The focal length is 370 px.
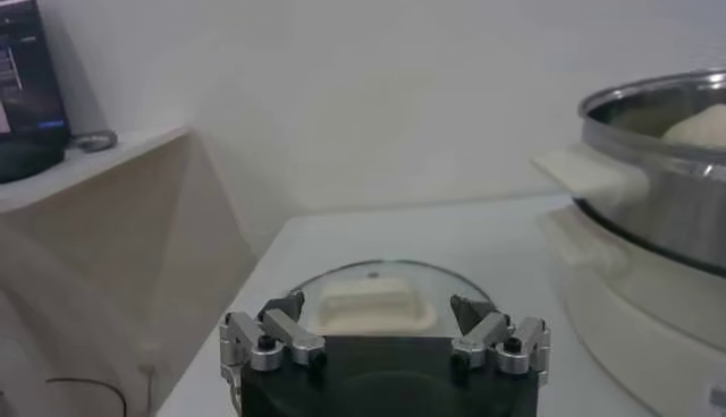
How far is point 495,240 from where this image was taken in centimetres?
54.7

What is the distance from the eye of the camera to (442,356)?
0.152 meters

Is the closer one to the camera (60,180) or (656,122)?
(656,122)

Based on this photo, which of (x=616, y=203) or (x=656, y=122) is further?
(x=656, y=122)

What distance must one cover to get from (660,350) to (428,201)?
452 mm

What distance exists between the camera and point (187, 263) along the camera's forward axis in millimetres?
832

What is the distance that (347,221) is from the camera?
679 mm

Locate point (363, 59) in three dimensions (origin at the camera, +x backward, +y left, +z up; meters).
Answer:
(-0.615, 0.002, 0.249)

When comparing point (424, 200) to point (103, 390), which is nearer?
point (424, 200)

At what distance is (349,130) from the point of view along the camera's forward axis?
66.6 cm

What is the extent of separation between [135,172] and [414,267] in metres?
0.615

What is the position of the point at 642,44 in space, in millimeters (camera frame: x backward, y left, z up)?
(-539, -406, 242)

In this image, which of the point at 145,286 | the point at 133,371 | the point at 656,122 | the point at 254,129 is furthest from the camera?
the point at 133,371

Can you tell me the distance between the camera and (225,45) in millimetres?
641

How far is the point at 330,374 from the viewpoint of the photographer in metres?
0.139

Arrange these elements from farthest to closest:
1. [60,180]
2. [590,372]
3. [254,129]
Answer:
[254,129]
[60,180]
[590,372]

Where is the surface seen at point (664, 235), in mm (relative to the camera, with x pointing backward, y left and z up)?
(-234, -190, -16)

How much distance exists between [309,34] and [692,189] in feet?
1.849

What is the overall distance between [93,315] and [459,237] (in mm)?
939

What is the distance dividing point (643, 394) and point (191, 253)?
0.804 metres

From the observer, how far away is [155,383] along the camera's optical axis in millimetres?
1013

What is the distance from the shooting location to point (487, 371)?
5.60 inches

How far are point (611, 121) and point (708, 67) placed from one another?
1.153ft
